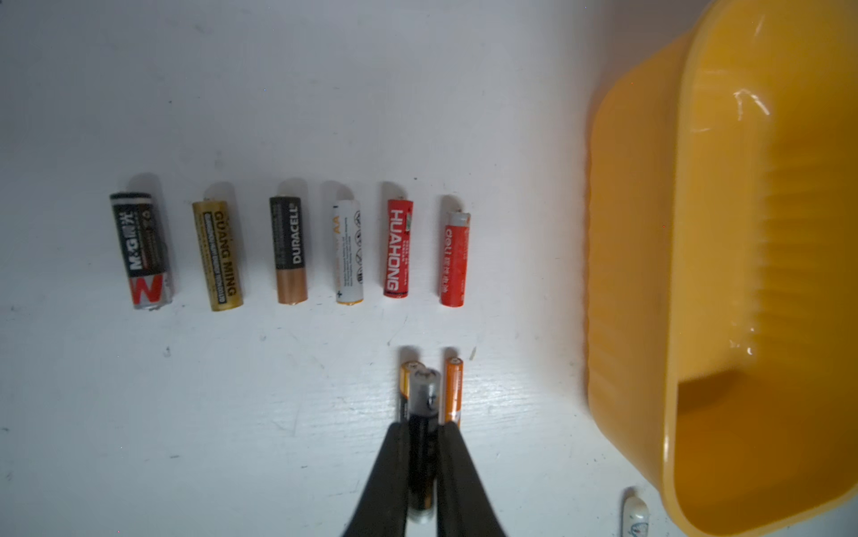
**Question:** Depth reading at the black battery located at x=421, y=399? Use centimetres.
**Answer:** Approximately 8.6 centimeters.

**Question:** Find the gripper displacement, left-right and up-down in the camera view, that aligns it with the black battery located at x=421, y=399. Use centimetres.
**Answer:** Slide 0.1 centimeters to the left and 1.7 centimeters up.

